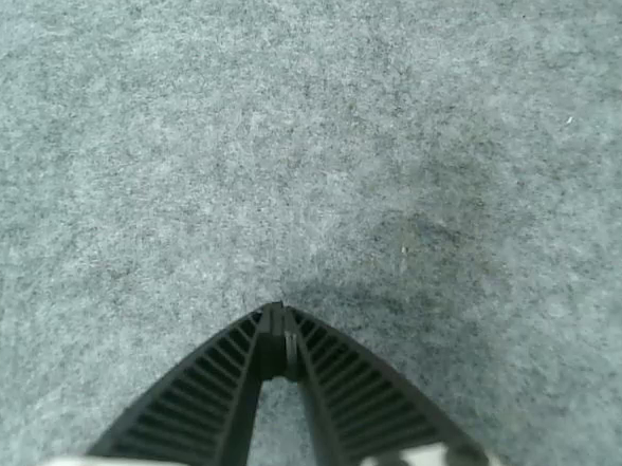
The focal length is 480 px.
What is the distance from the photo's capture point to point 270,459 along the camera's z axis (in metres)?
0.146

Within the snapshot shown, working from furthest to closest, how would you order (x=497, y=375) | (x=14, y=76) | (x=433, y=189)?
(x=14, y=76), (x=433, y=189), (x=497, y=375)

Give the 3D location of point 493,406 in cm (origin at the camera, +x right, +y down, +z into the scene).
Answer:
(5.7, 5.4, 15.0)

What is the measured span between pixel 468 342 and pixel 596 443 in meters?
0.047

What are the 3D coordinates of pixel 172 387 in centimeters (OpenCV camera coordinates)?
(-2.7, 3.0, 9.3)

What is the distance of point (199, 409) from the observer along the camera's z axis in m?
0.089

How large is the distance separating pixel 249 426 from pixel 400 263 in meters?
0.085

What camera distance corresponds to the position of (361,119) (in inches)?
7.30

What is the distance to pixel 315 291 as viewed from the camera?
163 mm

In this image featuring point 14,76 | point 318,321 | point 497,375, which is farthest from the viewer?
point 14,76

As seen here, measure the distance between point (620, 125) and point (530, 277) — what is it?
0.239ft

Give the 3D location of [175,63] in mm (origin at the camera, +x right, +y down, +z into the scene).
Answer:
(-56, -69, 197)

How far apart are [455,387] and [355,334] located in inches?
1.38

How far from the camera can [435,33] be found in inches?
7.81

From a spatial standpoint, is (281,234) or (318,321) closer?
(318,321)

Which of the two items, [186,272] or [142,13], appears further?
[142,13]

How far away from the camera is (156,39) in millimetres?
201

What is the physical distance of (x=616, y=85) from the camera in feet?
0.615

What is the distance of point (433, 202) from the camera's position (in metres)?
0.173

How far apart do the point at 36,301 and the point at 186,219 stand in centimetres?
5.8

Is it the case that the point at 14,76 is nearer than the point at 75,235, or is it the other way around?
the point at 75,235

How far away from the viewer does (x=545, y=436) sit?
14.6cm

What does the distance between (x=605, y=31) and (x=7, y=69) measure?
0.247 meters
